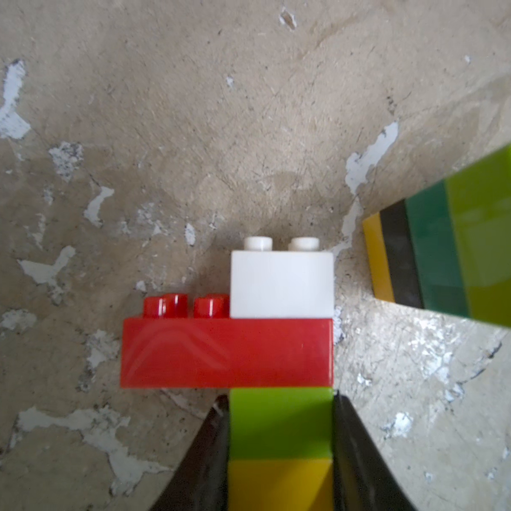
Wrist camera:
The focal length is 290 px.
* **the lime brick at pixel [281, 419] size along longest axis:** 3.0 cm
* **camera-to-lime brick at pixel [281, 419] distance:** 8.5 cm
